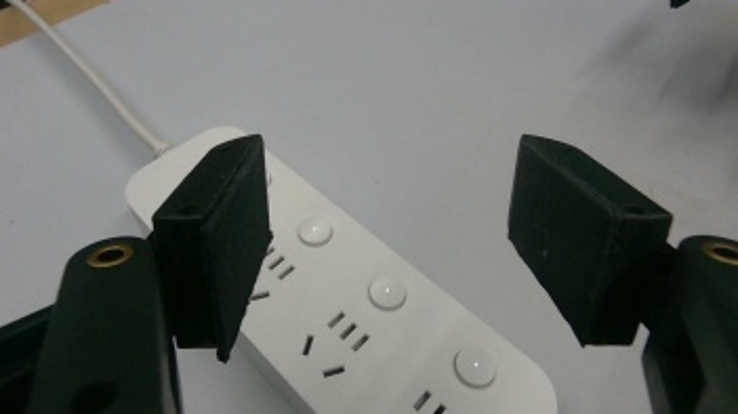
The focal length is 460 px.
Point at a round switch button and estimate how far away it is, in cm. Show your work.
Position in the image: (476, 362)
Edges: (462, 380), (489, 353)
Size in pixels = sqrt((489 - 462)^2 + (380 - 353)^2) = 38 px
True size: about 1.4 cm
Depth = focal length * true size / size in pixels = 460 * 1.4 / 38 = 16.9 cm
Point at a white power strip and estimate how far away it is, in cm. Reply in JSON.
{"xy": [392, 368], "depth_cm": 16.5}
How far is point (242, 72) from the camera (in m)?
0.327
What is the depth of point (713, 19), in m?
0.376
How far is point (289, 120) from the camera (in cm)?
29.4
